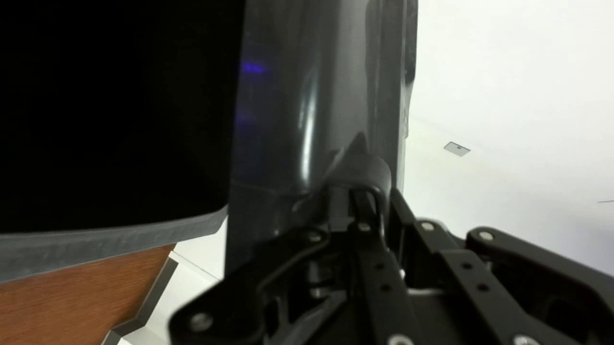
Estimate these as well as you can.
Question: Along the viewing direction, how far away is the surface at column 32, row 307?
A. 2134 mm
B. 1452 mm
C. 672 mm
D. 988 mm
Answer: B.

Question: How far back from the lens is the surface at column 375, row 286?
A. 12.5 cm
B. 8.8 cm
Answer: B.

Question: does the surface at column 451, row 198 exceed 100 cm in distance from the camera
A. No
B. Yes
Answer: B.

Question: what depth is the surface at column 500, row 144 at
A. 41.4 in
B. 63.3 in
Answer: B.

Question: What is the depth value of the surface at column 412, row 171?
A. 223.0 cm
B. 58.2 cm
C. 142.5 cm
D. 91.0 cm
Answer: A.

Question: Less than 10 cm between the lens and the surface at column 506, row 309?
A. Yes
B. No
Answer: A.

